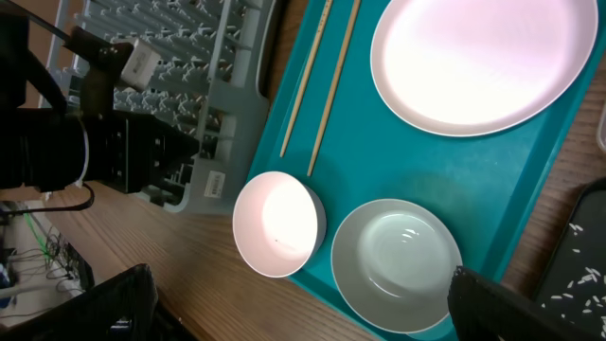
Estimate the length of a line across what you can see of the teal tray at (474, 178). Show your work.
Actual span ≈ 30.4 cm
Opposite edges: (279, 94), (541, 185)
Span in the image = √((541 − 279)² + (185 − 94)²) = 277 px
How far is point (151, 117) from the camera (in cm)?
26.1
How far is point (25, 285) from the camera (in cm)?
235.0
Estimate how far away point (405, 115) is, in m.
0.33
